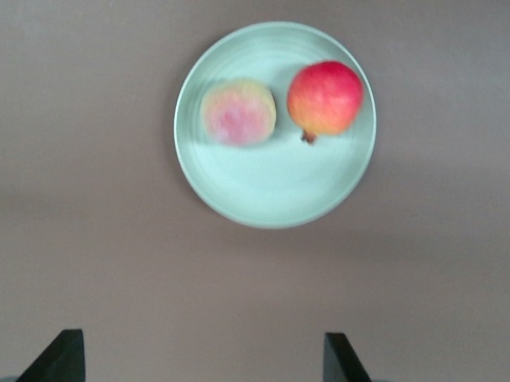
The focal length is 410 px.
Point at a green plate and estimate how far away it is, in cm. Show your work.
Pixel: (279, 183)
Edges: (275, 22), (275, 227)
Apparent size = 227 − 22 = 205 px
Real size ≈ 23.3 cm
Distance = focal length × real size / apparent size = 410 × 23.3 / 205 = 46.6 cm
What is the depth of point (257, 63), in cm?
45.5
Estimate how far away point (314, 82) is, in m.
0.39
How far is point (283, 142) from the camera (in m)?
0.48
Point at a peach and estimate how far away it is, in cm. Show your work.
Pixel: (237, 107)
Edges: (200, 112), (275, 112)
Apparent size = 275 − 200 = 75 px
Real size ≈ 7.6 cm
Distance = focal length × real size / apparent size = 410 × 7.6 / 75 = 41.5 cm
